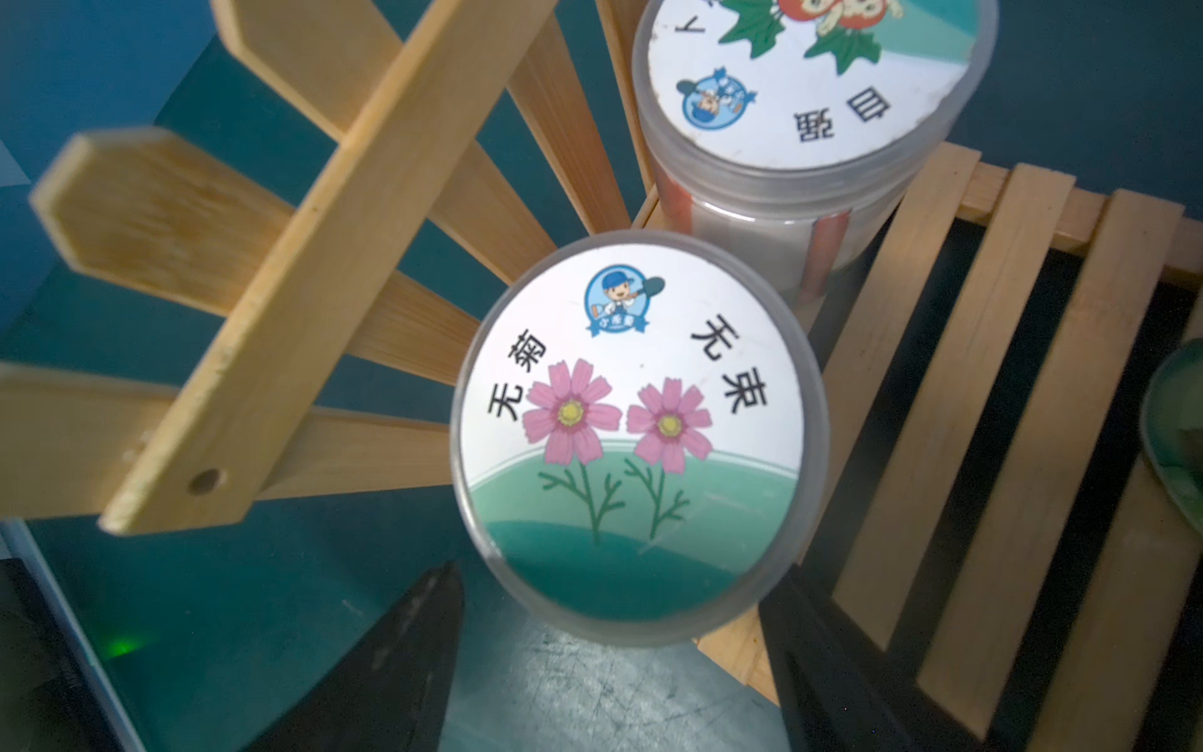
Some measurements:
Prompt: Planning a pinch grasp on the pink-flower lid: how wide is it?
Response: My estimate is 3 inches.

Prompt: How far from the camera would you say the pink-flower lid is?
Response: I'd say 4 inches.

